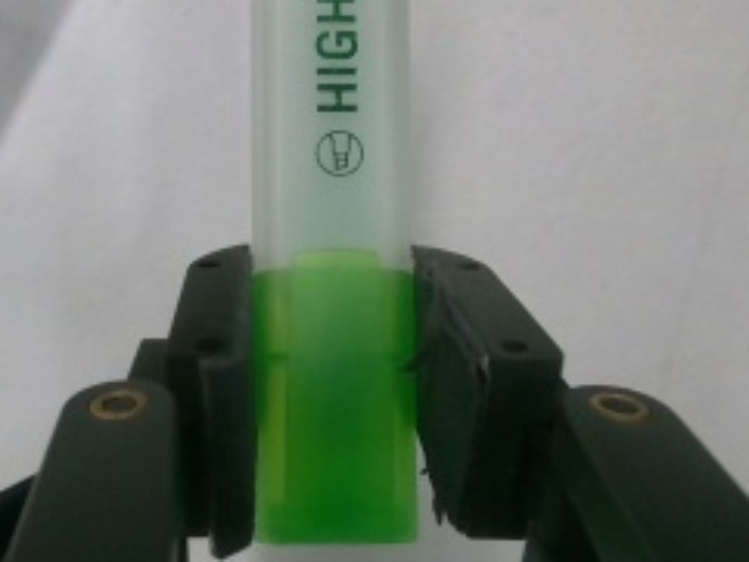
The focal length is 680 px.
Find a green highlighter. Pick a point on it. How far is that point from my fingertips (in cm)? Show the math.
Where the fingertips would meet: at (315, 340), depth: about 10.8 cm
Green highlighter: at (334, 284), depth: about 9.1 cm
Forward = object depth - fingertip depth = 9.1 - 10.8 = -1.7 cm
Right of the fingertips: about 0.2 cm
Down from the fingertips: about -0.7 cm
Total distance = sqrt(forward^2 + right^2 + down^2) = sqrt((-1.7)^2 + 0.2^2 + (-0.7)^2) = 1.8 cm
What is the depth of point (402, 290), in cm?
9.4
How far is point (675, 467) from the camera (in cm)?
6.9
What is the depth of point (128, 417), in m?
0.075
